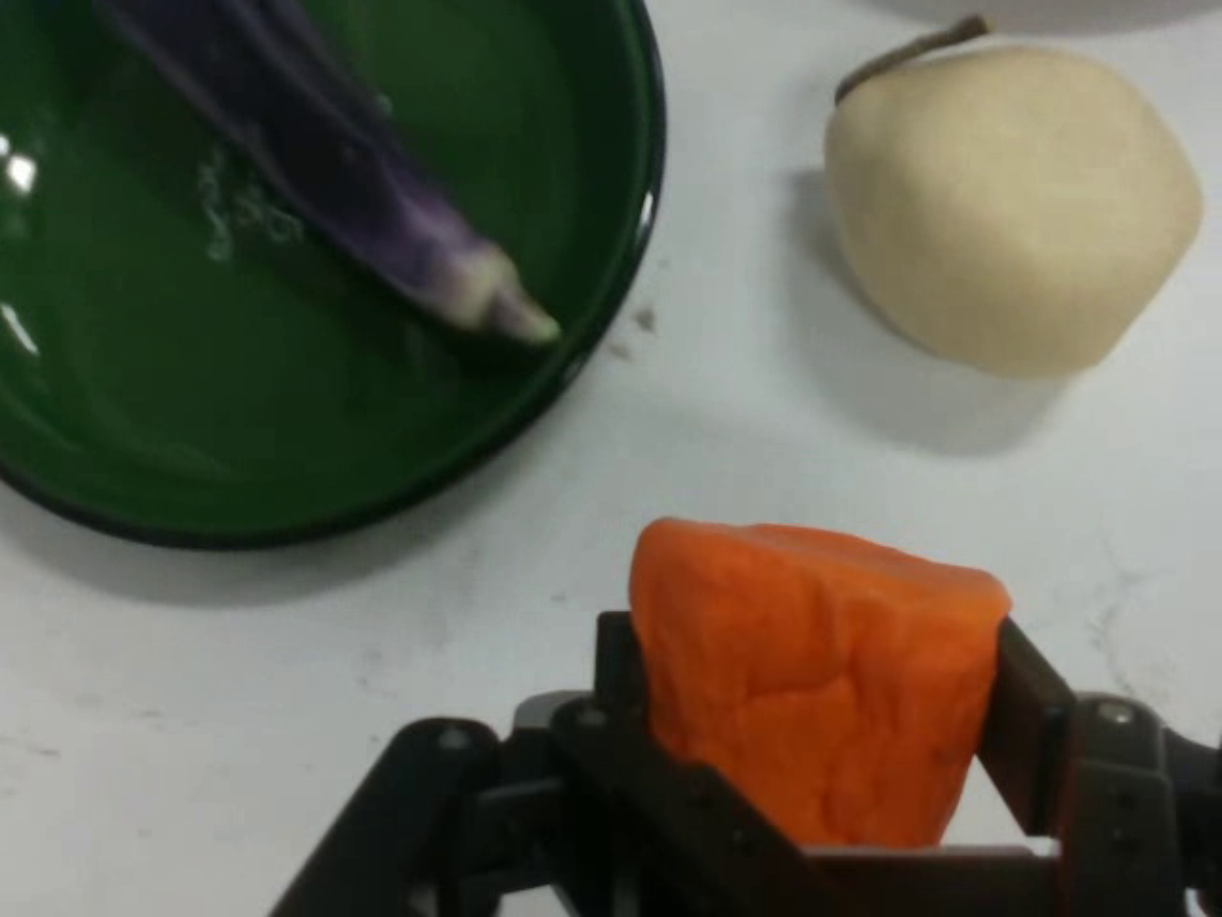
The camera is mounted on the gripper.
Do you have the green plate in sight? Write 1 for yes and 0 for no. 1
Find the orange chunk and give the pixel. x=820, y=679
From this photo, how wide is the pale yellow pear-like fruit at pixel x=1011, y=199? 9.4 centimetres
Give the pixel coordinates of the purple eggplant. x=354, y=163
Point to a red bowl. I don't see a red bowl.
